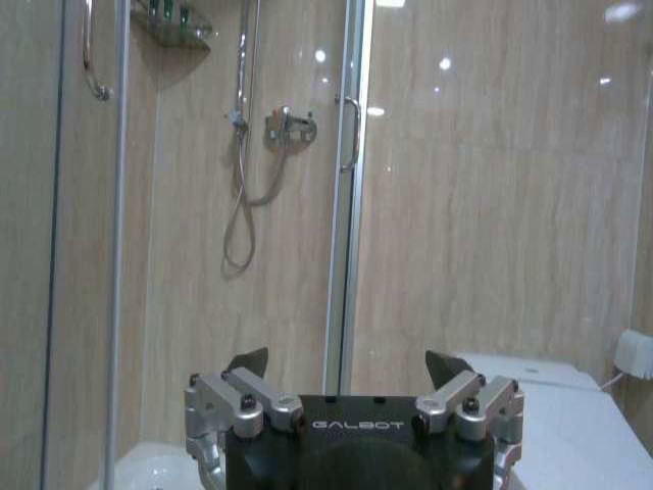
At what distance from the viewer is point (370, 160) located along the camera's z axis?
137.3 centimetres

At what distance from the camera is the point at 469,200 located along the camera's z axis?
4.440ft

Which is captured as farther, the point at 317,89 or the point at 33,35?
the point at 317,89

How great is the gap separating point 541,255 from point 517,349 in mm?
299

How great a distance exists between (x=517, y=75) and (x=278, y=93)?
0.979m

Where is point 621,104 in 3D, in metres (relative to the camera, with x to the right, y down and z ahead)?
(1.147, -0.417, 1.320)

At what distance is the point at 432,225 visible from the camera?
1360mm

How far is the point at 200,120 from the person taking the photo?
1.403m

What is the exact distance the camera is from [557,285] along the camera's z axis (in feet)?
4.373

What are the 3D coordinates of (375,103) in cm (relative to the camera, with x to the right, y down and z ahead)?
(18.0, -43.9, 137.2)

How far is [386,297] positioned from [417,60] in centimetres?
73.8

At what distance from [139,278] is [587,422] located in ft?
5.205

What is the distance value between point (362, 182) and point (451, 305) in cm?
52.2

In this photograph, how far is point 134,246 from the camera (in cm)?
131.9

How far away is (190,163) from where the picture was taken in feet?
4.605

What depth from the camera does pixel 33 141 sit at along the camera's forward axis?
0.874m

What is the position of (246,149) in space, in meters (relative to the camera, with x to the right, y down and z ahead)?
(-0.360, -0.302, 1.395)

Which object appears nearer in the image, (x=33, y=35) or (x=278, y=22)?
(x=33, y=35)

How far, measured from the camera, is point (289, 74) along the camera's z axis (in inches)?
54.84

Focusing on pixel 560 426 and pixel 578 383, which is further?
pixel 578 383

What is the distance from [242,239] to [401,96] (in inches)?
31.26

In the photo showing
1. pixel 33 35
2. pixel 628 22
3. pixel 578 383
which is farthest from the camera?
pixel 628 22

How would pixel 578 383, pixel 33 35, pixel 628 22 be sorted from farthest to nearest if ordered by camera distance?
1. pixel 628 22
2. pixel 578 383
3. pixel 33 35
